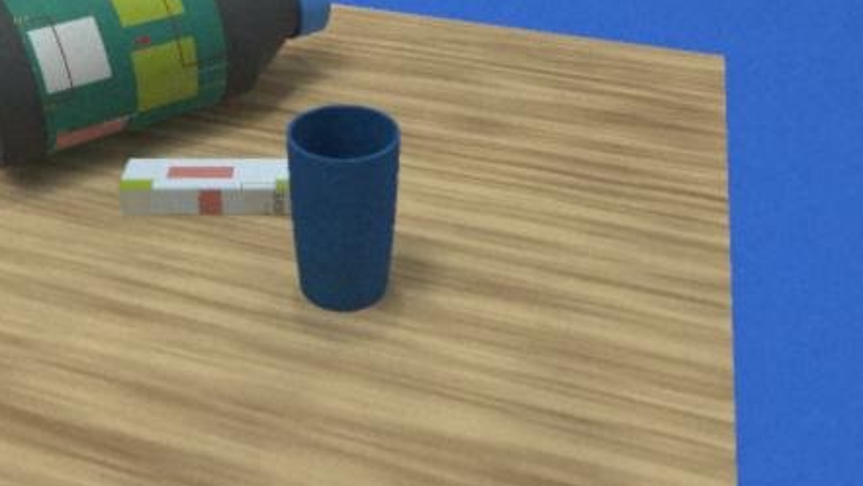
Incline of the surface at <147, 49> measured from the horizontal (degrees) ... 72
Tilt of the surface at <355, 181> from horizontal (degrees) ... 89
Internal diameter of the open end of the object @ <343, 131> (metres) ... 0.03
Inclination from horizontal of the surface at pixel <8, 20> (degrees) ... 33
